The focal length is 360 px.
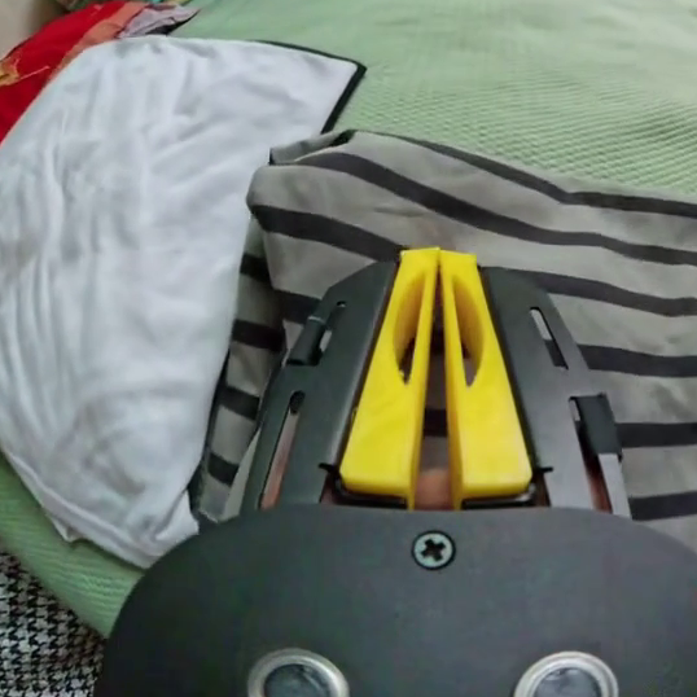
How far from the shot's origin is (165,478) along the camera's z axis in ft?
0.709

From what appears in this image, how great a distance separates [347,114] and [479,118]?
0.402 ft

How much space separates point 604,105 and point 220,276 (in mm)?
376

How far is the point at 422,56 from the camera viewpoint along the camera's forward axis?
30.1 cm

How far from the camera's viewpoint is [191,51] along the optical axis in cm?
28.5

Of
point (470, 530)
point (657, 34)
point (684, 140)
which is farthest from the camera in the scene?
point (657, 34)

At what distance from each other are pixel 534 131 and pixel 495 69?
0.358 feet

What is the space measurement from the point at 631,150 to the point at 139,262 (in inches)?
15.90

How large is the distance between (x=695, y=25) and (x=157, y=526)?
38.73 inches

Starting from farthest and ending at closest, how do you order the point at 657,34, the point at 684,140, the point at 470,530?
the point at 657,34, the point at 684,140, the point at 470,530

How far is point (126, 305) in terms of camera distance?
22.8cm

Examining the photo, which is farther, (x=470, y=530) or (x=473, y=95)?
(x=473, y=95)

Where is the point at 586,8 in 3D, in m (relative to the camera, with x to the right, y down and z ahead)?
(0.333, -0.511, 0.300)

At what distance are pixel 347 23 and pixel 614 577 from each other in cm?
56.5

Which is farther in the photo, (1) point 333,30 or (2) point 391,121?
(1) point 333,30

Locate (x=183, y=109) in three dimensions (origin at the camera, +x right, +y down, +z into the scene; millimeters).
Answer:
(-156, -193, 260)

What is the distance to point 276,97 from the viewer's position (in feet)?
0.879

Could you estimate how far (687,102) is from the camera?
0.689ft

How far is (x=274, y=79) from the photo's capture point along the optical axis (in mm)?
271

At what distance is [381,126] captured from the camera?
0.902ft

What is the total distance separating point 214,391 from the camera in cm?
23.6

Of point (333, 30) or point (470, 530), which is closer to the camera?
point (470, 530)

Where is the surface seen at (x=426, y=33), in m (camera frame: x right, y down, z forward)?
(0.072, -0.371, 0.317)
